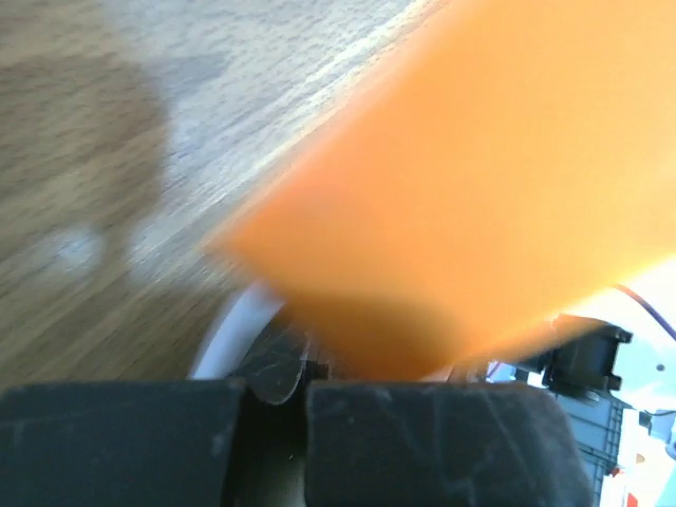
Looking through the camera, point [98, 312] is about 0.08 m away.
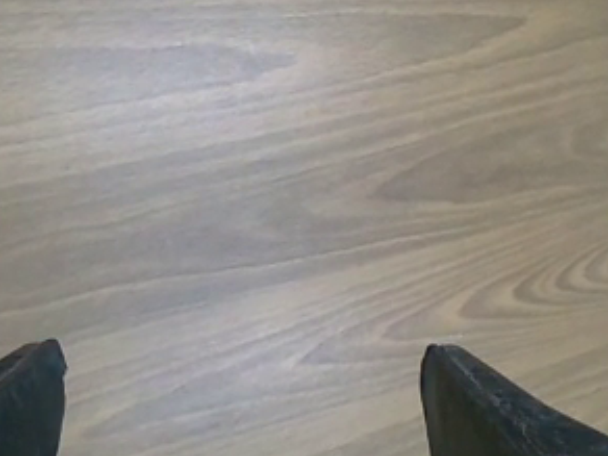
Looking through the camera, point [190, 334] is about 0.33 m away.
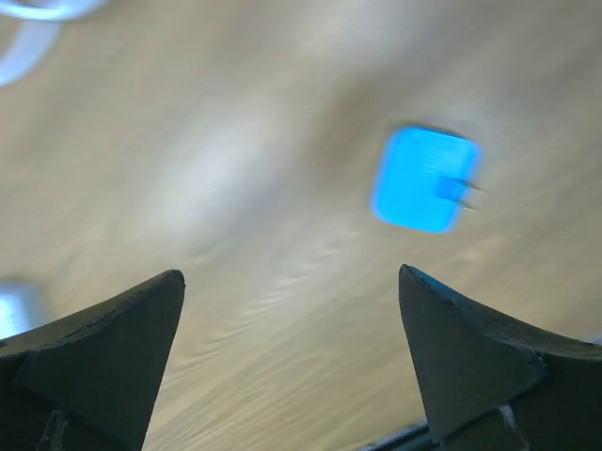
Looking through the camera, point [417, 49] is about 0.22 m away.
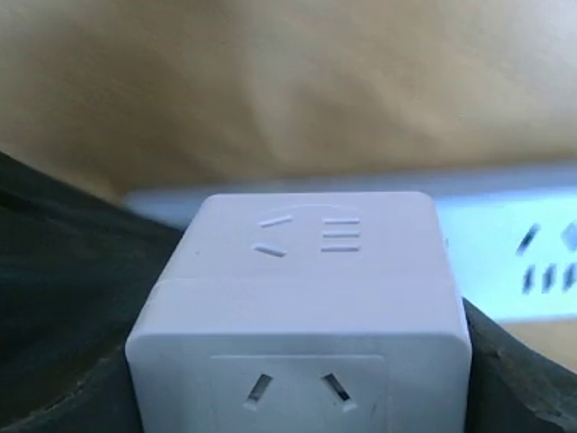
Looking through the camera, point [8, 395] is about 0.09 m away.
